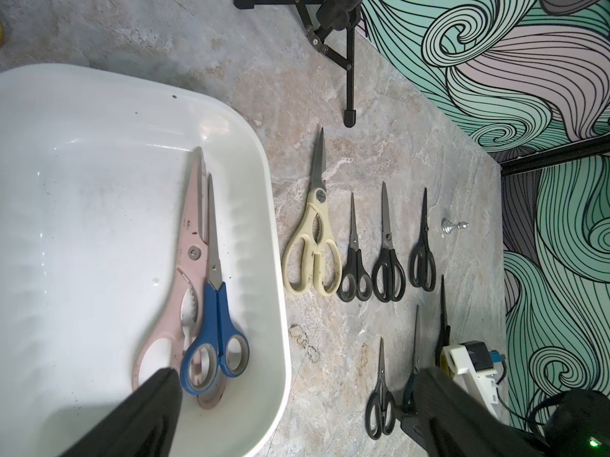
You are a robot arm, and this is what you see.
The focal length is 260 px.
Operator: State whether the fingertips appear to the right or left of the pink scissors at (192, 254) in the image.
Robot: right
Operator: If the gripper heads right from where it is now, is it moving toward the big black-handled scissors at (422, 265)?
Robot: yes
Operator: Taking the big black-handled scissors at (422, 265) as the reference, is the pink scissors at (192, 254) farther or closer from the camera's point of view?
Robot: closer
Operator: Along the horizontal axis of the image, is the big black-handled scissors at (422, 265) left or right of the blue scissors at (217, 332)?
Robot: right
